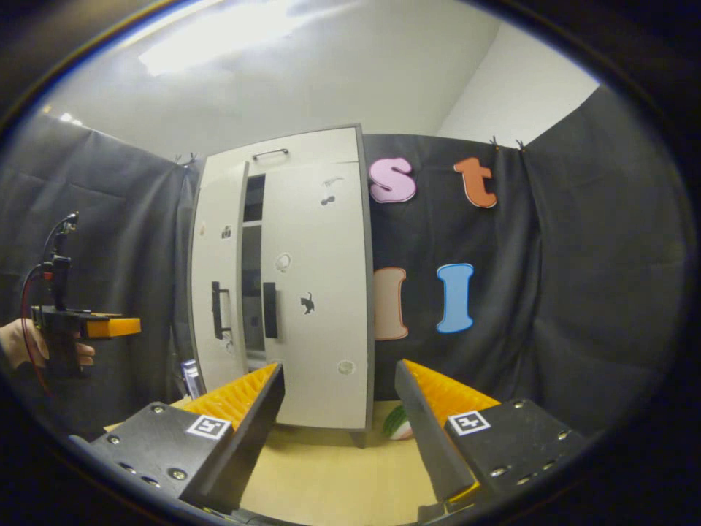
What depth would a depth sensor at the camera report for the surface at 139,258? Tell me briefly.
Looks like 29.9 in.
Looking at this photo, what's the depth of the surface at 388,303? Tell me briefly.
About 34.6 in.
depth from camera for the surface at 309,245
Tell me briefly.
Roughly 21.4 in.
